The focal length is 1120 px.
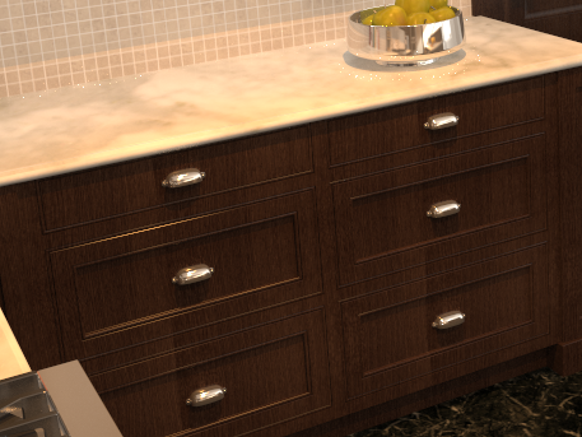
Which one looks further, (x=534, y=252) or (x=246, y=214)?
(x=534, y=252)

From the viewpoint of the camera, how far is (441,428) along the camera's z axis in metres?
2.98

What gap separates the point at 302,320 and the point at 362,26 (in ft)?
2.46

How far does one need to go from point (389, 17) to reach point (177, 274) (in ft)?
2.70

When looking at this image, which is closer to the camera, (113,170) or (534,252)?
(113,170)

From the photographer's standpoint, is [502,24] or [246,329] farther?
[502,24]

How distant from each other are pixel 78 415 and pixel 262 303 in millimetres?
1314

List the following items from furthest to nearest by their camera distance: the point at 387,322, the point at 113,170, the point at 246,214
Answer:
1. the point at 387,322
2. the point at 246,214
3. the point at 113,170

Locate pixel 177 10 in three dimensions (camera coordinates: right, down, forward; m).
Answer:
(-0.31, -0.56, 3.02)

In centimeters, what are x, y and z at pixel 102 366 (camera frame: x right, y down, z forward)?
(-41, 32, 258)

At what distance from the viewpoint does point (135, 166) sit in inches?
97.1

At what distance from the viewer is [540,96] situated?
286 cm

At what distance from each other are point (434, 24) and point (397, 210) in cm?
48

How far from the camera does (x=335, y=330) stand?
2815 mm

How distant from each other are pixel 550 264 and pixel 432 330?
0.38 metres

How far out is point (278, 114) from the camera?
2.57 m

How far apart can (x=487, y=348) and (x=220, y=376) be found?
2.47 feet

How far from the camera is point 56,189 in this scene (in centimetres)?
241

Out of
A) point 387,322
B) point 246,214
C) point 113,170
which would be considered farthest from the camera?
point 387,322

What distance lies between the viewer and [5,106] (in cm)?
282

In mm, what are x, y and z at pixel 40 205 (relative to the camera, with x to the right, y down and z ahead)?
(-522, -30, 2409)

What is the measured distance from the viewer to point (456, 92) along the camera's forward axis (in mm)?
2749

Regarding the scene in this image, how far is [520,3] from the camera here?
3564 mm
